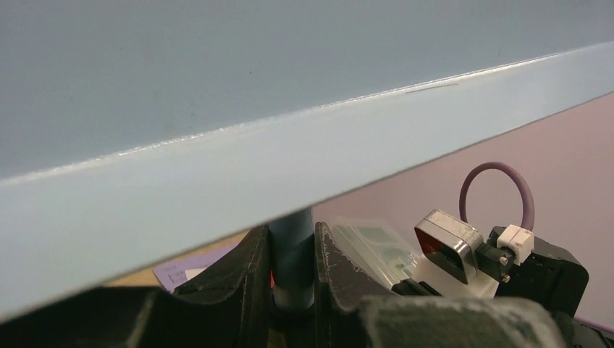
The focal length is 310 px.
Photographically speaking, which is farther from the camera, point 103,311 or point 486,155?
point 486,155

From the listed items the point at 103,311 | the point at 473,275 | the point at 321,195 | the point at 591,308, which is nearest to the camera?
the point at 103,311

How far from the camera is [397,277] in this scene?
1.812ft

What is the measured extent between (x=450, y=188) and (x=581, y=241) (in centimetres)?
23.6

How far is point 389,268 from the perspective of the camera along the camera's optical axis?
567mm

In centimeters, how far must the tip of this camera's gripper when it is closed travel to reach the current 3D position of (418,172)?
64.3

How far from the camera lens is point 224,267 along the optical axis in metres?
0.09

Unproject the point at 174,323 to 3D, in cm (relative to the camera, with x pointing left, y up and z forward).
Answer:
(1.4, -1.5, 3.1)

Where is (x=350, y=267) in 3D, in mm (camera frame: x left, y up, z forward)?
(-11, -25, 86)

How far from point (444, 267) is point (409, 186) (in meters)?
0.53

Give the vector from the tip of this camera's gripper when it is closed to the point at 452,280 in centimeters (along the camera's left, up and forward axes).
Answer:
(-11.2, -5.3, 8.2)

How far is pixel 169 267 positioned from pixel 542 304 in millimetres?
593

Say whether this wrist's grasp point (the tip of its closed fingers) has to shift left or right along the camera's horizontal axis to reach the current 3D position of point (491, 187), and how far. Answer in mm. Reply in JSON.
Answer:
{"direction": "right", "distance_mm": 373}

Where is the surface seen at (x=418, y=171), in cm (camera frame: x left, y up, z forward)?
(-25.4, 0.9, 73.6)

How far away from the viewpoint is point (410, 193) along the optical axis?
0.74 meters

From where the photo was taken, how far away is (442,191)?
0.69 meters

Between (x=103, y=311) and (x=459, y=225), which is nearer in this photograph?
(x=103, y=311)

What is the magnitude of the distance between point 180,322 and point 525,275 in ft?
0.97

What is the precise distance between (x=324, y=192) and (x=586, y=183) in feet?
2.15

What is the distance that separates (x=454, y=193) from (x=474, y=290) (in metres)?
0.50

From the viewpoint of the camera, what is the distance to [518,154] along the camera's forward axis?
1.976 feet

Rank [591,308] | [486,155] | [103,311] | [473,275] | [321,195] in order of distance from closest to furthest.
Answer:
[103,311] < [321,195] < [473,275] < [591,308] < [486,155]

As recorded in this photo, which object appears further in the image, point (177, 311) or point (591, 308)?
point (591, 308)

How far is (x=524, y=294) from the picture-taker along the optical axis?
0.25 meters

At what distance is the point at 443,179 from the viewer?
0.70 metres

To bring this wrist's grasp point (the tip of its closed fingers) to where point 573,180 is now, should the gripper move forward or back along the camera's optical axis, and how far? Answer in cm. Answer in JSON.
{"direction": "forward", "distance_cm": 39.5}

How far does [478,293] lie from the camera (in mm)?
215
